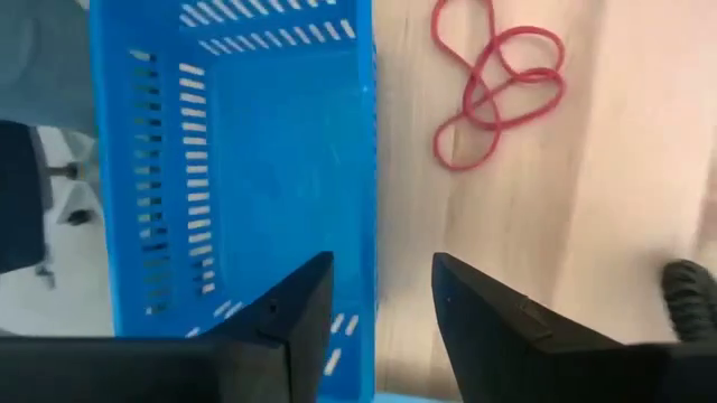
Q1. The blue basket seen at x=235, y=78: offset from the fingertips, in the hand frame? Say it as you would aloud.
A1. seven centimetres left, five centimetres up, ten centimetres forward

